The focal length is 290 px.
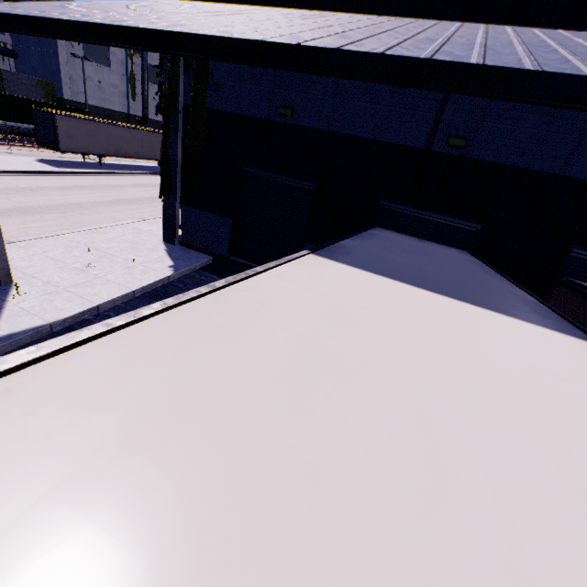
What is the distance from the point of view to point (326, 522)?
62 cm

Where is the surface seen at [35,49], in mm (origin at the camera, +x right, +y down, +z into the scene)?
(-33538, -31632, 38125)

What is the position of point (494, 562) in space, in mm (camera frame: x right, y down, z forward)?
(426, 569, 621)

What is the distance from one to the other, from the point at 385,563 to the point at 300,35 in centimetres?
504

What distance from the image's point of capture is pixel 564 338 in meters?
2.34

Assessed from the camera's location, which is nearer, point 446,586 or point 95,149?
point 446,586

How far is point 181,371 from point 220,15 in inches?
293

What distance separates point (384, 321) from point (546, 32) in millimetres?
7437

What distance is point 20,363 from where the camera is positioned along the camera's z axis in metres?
0.79

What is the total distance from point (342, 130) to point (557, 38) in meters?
4.91

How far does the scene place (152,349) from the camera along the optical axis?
3.32 ft

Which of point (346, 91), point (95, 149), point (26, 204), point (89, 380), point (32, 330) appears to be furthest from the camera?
point (95, 149)

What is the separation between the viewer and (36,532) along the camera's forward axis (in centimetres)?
49

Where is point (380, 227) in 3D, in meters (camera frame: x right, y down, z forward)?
(2.78, -2.13, 9.40)

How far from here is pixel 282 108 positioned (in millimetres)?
8984

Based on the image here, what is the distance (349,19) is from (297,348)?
761 centimetres

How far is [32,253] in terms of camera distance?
9.30 meters

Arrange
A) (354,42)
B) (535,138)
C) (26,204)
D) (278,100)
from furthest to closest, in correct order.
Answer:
(26,204) > (278,100) > (535,138) > (354,42)

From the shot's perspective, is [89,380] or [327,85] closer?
[89,380]

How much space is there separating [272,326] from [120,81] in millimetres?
59904

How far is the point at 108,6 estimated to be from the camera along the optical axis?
6219 mm

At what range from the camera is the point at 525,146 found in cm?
728

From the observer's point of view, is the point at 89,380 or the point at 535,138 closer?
the point at 89,380
